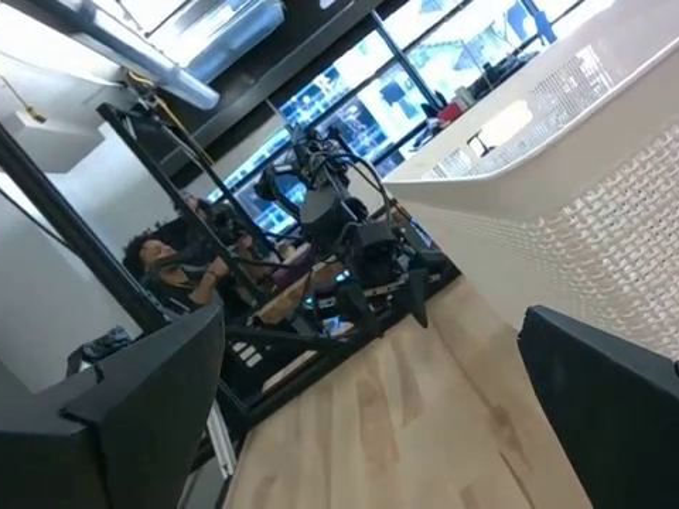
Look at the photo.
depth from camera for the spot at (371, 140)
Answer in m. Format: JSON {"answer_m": 3.97}
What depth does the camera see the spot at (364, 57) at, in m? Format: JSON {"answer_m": 3.91}
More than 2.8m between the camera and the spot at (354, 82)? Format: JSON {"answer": true}
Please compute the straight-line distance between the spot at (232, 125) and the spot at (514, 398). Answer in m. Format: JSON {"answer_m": 3.98}
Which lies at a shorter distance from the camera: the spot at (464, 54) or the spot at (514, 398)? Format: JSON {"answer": "spot at (514, 398)"}
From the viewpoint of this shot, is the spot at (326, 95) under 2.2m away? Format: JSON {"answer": false}
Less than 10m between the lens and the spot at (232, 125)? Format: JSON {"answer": true}
